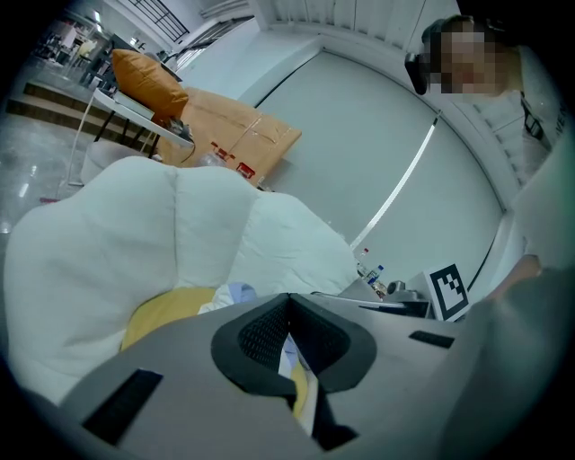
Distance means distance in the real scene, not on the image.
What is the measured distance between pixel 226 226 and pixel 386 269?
1.440 m

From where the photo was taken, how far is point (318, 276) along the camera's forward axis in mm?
413

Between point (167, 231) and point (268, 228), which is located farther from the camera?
point (268, 228)

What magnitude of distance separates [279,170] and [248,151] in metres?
0.369

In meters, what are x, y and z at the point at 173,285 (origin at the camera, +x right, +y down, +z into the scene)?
(-0.253, 0.130, 0.235)

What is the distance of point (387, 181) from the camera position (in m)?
1.090

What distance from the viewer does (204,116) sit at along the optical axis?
1.116 meters

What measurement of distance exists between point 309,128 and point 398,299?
1.566 metres

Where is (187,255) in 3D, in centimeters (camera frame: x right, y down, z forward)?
(-23.8, 6.8, 27.5)

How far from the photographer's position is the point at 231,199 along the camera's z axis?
0.364m

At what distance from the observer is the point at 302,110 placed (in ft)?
3.997

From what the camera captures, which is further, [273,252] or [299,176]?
[299,176]

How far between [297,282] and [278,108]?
1.784 metres

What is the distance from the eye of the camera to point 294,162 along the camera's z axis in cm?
126.1

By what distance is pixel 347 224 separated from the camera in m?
1.192

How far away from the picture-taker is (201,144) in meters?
1.117
